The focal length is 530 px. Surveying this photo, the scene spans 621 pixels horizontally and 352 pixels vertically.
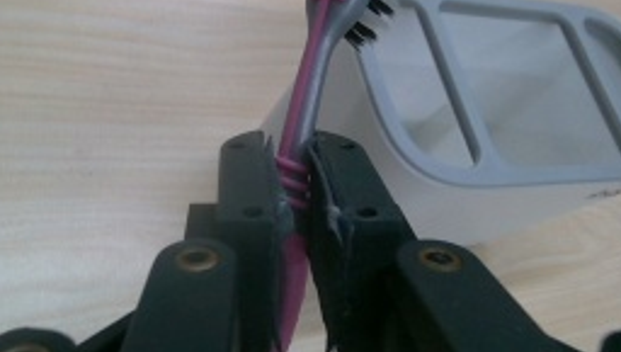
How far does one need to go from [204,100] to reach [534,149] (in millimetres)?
168

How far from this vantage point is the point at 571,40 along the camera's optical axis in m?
0.231

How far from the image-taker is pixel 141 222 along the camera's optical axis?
225mm

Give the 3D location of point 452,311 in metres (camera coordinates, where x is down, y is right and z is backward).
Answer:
(0.016, 0.016, -0.065)

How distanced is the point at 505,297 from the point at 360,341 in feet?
0.081

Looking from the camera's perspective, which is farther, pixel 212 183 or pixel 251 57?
pixel 251 57

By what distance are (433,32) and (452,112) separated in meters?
0.029

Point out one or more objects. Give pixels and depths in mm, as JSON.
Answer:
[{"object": "toothbrush", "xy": [335, 8], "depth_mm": 109}]

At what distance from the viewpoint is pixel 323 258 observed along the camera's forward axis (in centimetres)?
8.9

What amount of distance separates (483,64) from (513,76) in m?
0.022

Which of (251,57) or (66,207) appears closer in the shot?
(66,207)

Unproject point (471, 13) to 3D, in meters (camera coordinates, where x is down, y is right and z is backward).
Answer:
(-0.064, 0.062, -0.212)

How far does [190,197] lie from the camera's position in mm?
240

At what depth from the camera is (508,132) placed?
29.6 cm

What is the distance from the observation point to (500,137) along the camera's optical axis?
0.986ft

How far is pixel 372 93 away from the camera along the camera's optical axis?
159mm

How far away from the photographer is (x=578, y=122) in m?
0.242

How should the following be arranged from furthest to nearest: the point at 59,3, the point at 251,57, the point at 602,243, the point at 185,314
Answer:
the point at 602,243 > the point at 251,57 > the point at 59,3 > the point at 185,314
